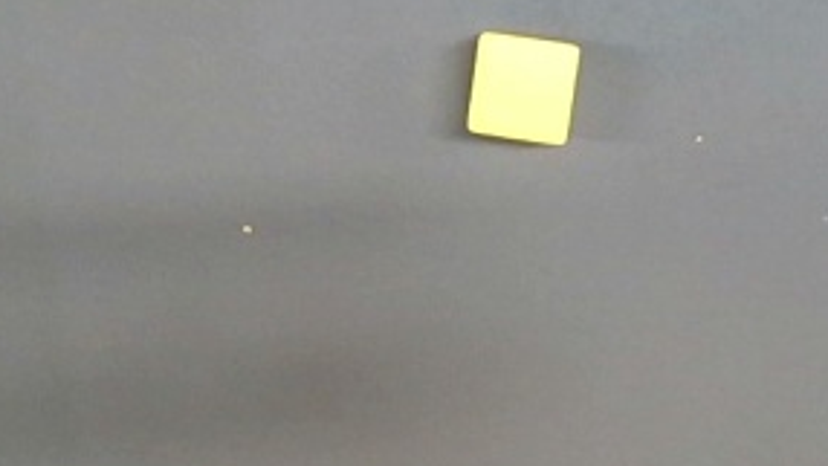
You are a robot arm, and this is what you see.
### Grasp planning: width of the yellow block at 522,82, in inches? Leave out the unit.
2.0

